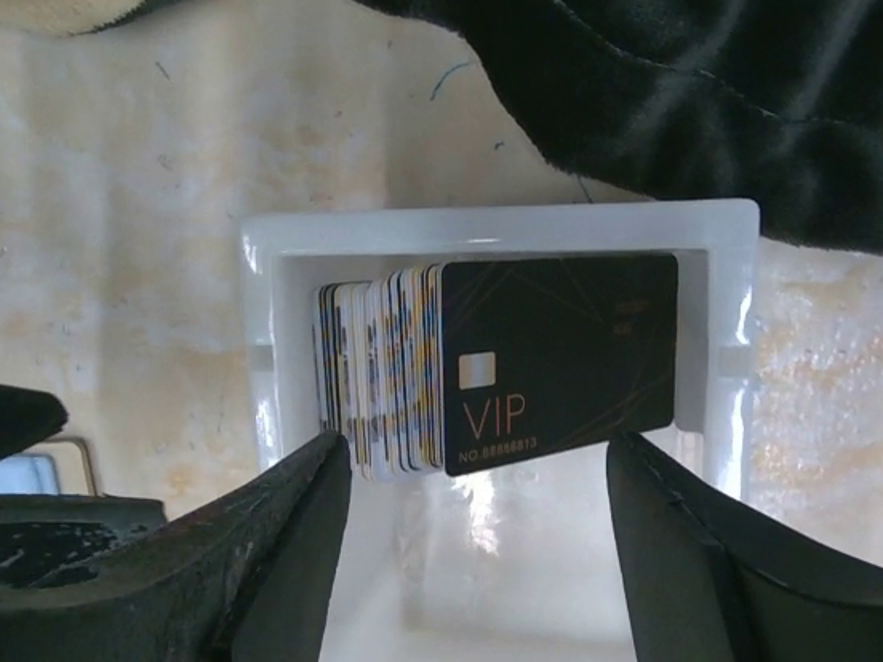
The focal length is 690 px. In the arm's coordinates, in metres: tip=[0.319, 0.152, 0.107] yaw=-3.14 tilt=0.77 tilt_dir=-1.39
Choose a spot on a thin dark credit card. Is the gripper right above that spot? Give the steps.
Thin dark credit card: at (557, 325)
Going straight down, the gripper lands at: (503, 414)
Offset right in the picture: about 0.013 m
Offset up in the picture: about 0.023 m
Picture right, in the arm's axes = (cos(yaw), sin(yaw)) = (cos(-3.14), sin(-3.14)) = (-1.000, -0.002)
Picture up, in the arm's axes = (-sin(yaw), cos(yaw)) = (0.002, -1.000)
Move = offset right * picture right + offset up * picture up = 0.013 * (-1.000, -0.002) + 0.023 * (0.002, -1.000) = (-0.013, -0.023) m
Target = tip + move = (0.319, 0.152) + (-0.013, -0.023) = (0.306, 0.129) m
Distance to move = sqrt((-0.013)^2 + (-0.023)^2) = 0.026 m
Lined up (within 0.02 m)? 0.026 >= 0.02, so no
